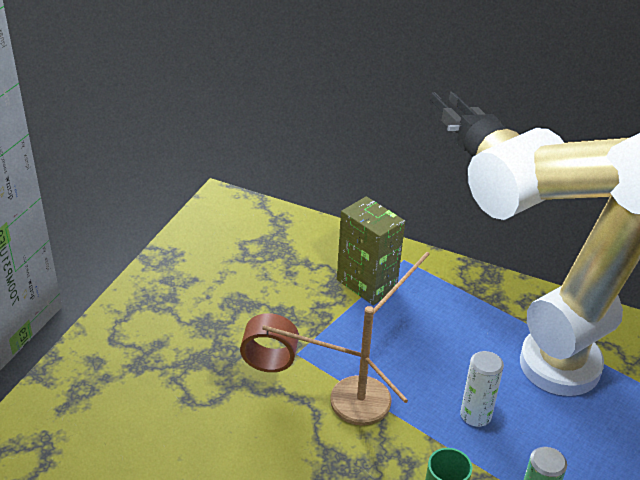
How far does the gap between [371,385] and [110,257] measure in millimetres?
1427

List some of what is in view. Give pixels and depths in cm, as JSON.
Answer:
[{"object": "box", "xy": [369, 249], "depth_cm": 172.0}]

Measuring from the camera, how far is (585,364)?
1646 mm

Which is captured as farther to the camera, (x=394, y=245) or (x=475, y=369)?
(x=394, y=245)

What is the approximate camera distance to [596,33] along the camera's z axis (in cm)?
406.2

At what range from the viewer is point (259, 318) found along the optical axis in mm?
1564

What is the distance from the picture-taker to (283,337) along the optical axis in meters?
1.537

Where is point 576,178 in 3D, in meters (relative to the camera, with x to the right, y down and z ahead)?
(0.371, -0.089, 1.365)

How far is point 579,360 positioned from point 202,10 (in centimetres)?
291.5

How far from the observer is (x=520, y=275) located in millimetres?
1873

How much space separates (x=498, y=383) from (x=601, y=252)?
0.872 ft

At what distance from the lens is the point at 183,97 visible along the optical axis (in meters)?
3.547

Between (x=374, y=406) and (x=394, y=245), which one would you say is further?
(x=394, y=245)

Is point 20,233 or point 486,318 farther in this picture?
point 20,233

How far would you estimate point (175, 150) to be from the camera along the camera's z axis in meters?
3.279

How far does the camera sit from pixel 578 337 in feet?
5.048

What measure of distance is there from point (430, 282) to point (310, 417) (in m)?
0.414

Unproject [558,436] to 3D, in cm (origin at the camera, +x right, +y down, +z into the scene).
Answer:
(39.6, 32.6, 156.6)
